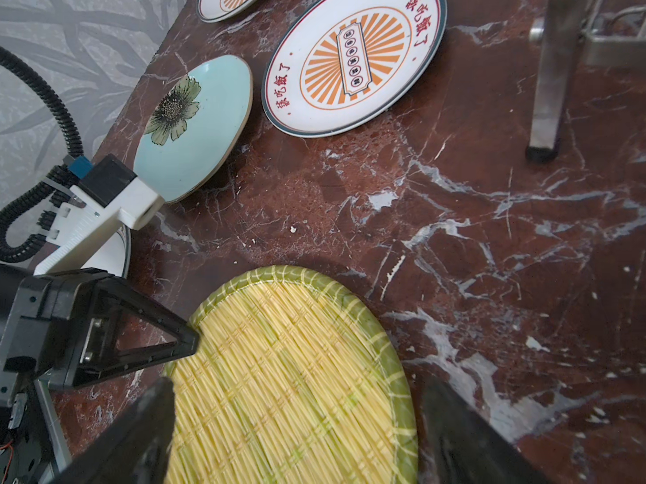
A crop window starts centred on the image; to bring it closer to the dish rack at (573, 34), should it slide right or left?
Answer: right
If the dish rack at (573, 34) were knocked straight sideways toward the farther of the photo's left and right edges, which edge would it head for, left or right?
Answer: left
